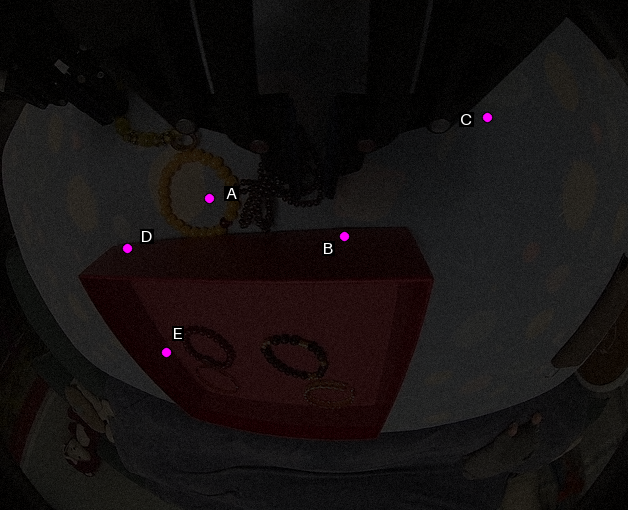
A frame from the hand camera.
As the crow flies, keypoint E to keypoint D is 137 millimeters.
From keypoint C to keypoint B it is 114 millimeters.
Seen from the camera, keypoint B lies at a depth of 127 millimeters.
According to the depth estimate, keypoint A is 139 millimeters from the camera.
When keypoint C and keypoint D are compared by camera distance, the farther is keypoint D.
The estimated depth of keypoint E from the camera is 220 millimeters.
